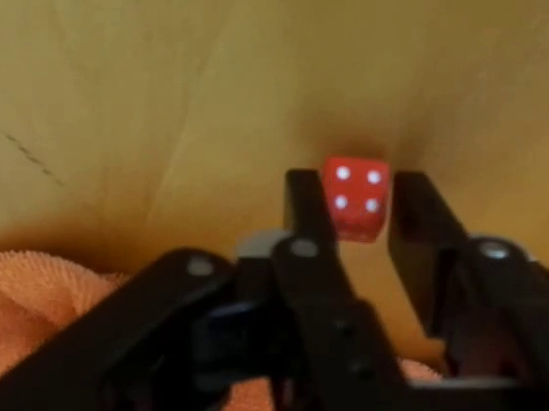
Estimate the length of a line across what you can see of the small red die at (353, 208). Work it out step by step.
Real span: about 1.9 cm
Endpoints: (350, 241), (358, 158)
Apparent span = sqrt((358 - 350)^2 + (241 - 158)^2) = 83 px
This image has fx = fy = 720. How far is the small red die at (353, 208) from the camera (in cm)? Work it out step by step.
Distance from the camera = focal length * real span / apparent span = 720 * 1.9 / 83 = 16.5 cm
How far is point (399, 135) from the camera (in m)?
0.168
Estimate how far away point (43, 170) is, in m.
0.198
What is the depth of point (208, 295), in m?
0.113
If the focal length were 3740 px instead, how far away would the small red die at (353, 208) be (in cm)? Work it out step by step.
Distance from the camera = focal length * real span / apparent span = 3740 * 1.9 / 83 = 85.6 cm
